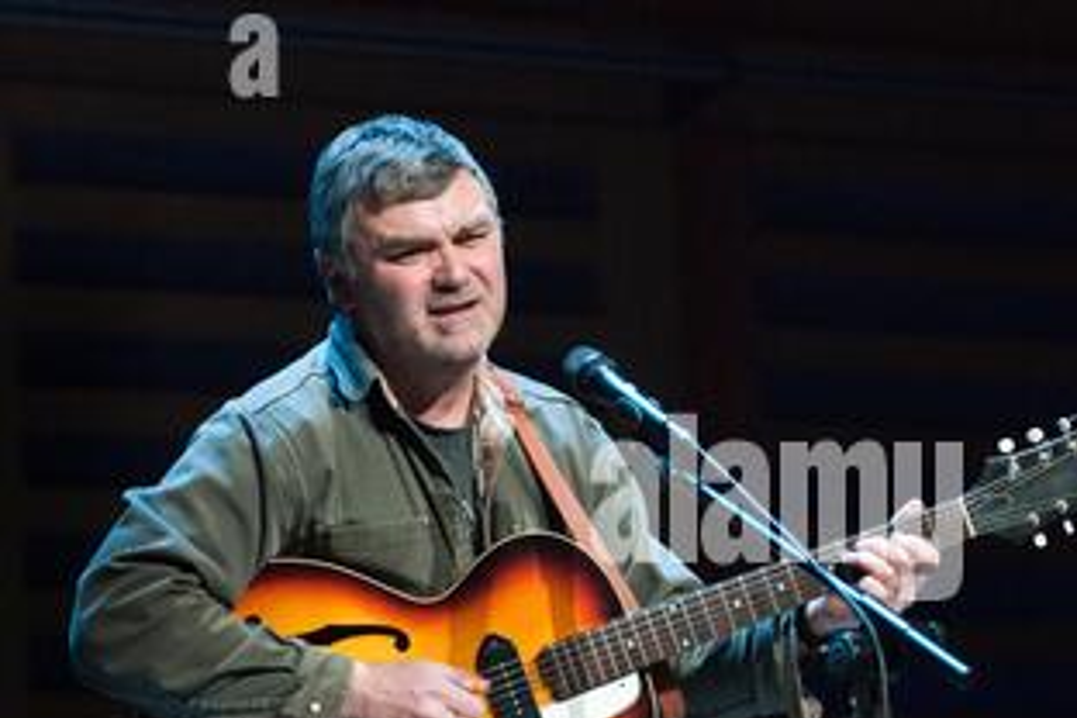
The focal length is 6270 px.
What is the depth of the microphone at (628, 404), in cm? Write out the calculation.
Edge pixels: (566, 352), (672, 434)
Real size across the line of sight ≈ 16.6 cm
Size in pixels = √((672 − 566)² + (434 − 352)²) = 134 px
Distance = focal length × real size ÷ size in pixels = 6270 × 16.6 ÷ 134 = 776.7 cm
